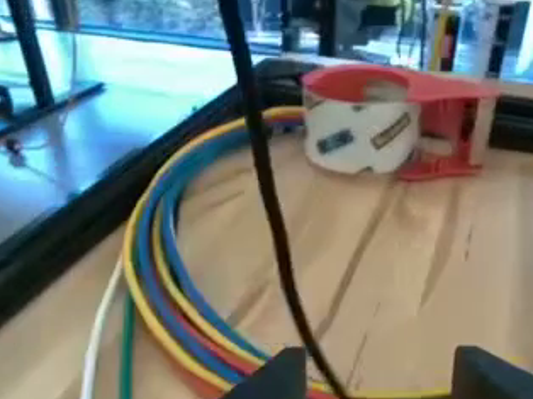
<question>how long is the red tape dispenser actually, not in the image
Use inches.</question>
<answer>approx. 5.0 inches</answer>
